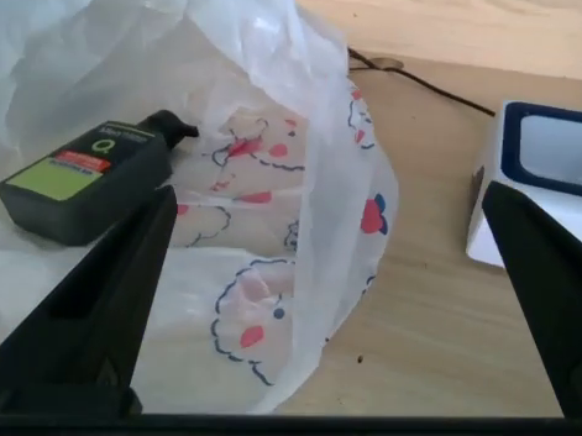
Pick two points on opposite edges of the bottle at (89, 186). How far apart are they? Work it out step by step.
Real size ≈ 14.6 cm
Endpoints: (20, 226), (193, 126)
Apparent size = √((193 - 20)² + (226 - 126)²) = 200 px
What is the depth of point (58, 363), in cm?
6.6
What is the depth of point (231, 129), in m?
0.368
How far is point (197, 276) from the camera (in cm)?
24.4
